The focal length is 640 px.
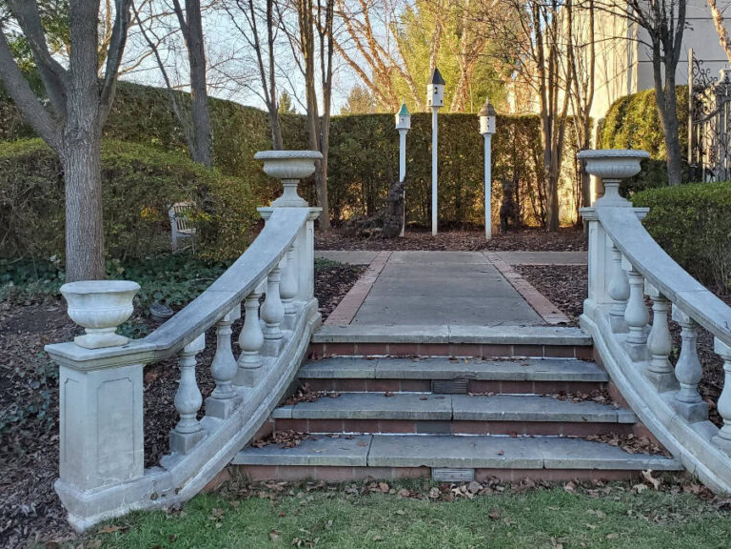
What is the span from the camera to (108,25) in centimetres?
1537

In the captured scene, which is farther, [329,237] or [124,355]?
[329,237]

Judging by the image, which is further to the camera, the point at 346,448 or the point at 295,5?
the point at 295,5

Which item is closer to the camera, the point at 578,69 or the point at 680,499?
the point at 680,499

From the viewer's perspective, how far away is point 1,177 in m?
6.26

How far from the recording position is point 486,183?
39.2ft

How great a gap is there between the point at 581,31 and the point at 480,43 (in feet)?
20.2

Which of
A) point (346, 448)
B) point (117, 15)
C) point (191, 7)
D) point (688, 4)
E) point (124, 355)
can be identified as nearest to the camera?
point (124, 355)

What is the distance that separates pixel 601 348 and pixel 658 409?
2.37ft

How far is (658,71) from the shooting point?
8.12 meters

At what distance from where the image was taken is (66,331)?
16.8 ft

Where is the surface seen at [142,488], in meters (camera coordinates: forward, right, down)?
(2.94, -1.00, 0.96)

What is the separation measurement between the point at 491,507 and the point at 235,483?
131cm

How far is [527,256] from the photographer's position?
31.3 ft

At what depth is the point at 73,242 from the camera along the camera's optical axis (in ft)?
17.0

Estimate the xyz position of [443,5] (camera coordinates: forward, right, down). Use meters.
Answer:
(20.35, 2.50, -8.61)

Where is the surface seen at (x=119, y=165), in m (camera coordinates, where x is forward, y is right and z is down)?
(6.40, -2.39, -1.06)

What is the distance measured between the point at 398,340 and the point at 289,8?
32.8 ft

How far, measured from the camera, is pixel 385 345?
4.43 m

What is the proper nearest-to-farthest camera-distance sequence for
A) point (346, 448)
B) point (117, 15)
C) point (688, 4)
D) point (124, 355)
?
point (124, 355)
point (346, 448)
point (117, 15)
point (688, 4)

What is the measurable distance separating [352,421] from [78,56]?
3403mm

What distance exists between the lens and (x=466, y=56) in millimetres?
20149

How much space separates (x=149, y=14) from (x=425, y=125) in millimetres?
6090
